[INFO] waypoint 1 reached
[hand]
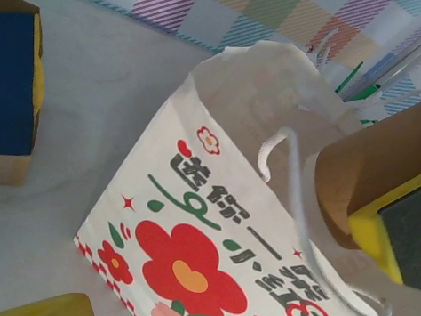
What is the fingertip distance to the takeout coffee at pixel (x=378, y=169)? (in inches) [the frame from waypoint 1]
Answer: about 4.4 inches
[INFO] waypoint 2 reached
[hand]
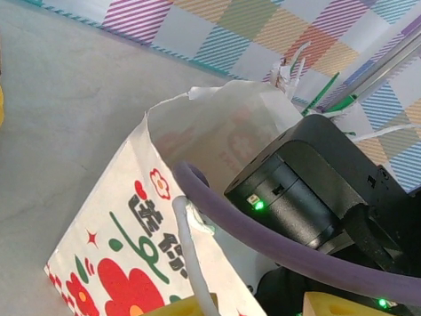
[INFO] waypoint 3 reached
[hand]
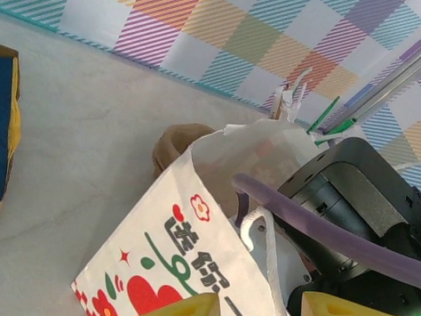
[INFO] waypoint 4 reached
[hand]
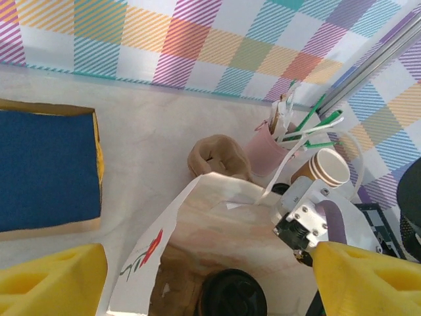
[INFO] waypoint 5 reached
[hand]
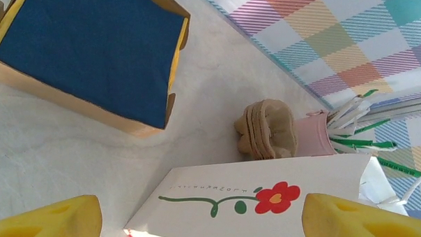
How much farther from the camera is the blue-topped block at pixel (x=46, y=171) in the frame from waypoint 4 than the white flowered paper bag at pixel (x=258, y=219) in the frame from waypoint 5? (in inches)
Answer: 7.0 inches
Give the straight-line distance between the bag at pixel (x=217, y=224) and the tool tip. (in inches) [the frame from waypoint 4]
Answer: about 8.9 inches
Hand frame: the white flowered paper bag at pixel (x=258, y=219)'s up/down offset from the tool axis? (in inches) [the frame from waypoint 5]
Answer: 4.1 inches down
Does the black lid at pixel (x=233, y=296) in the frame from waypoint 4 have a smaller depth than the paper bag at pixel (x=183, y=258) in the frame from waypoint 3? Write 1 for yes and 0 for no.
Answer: 0
